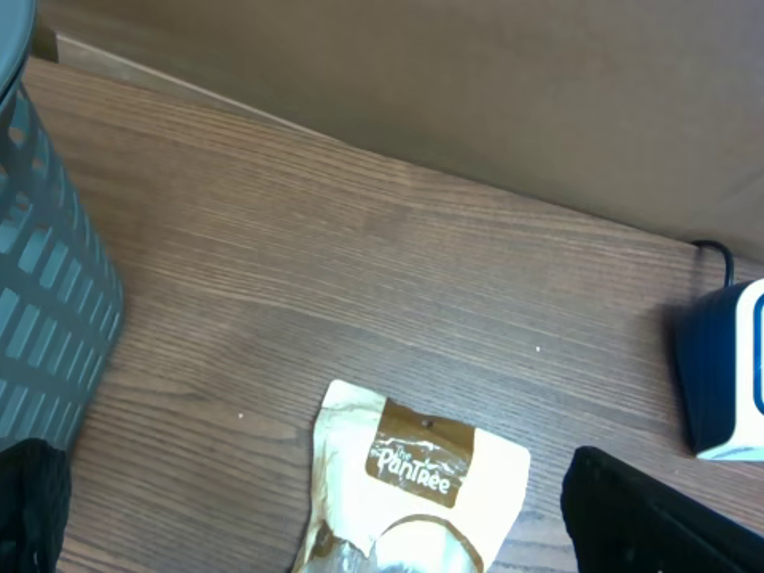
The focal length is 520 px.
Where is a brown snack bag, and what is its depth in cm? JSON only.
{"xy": [420, 478], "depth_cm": 35.6}
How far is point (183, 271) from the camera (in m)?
0.435
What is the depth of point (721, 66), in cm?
31.0
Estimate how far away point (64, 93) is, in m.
0.501
